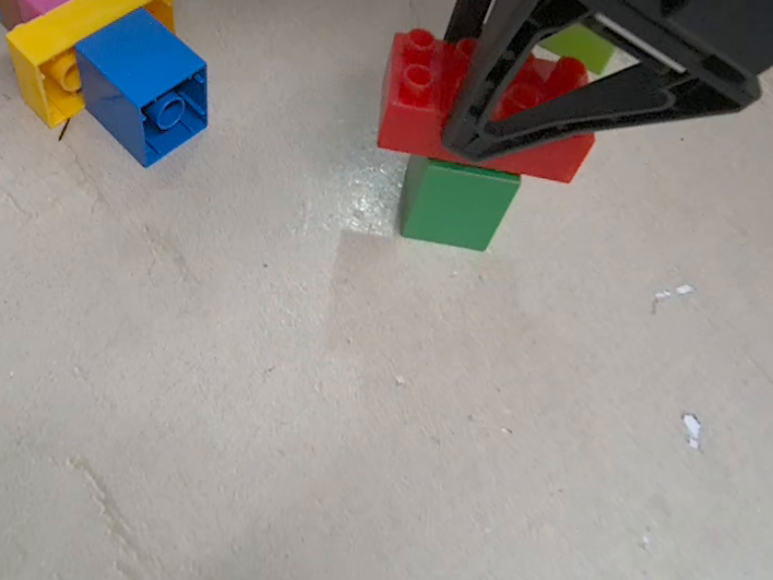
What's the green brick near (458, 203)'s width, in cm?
3.6 cm
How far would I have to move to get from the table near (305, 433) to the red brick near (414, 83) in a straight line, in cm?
10.5 cm
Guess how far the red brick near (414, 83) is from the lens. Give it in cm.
22.6 cm
